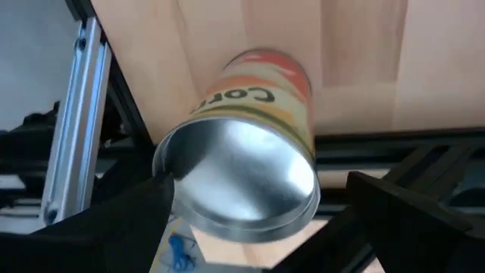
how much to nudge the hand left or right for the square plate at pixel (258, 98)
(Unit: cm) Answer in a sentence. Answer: I don't see the square plate anywhere in the frame.
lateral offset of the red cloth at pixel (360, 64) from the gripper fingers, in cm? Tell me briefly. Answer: I don't see a red cloth.
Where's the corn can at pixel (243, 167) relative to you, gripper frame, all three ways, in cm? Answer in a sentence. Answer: The displacement from the fingertips to the corn can at pixel (243, 167) in the end-effector frame is 0.9 centimetres to the left, 0.5 centimetres up and 0.3 centimetres forward.
